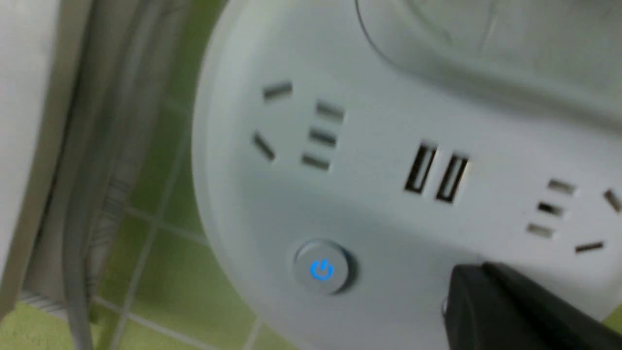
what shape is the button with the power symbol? it's round.
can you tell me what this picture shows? it's a blurry close-up of a rounded white device with dark slots and a glowing blue power symbol on a button, sitting on a green surface with pale grid lines, with a dark object at the bottom right and pale items along the left.
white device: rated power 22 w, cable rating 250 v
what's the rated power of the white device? the white device is rated at 22 w.
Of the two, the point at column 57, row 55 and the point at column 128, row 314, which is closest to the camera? The point at column 57, row 55.
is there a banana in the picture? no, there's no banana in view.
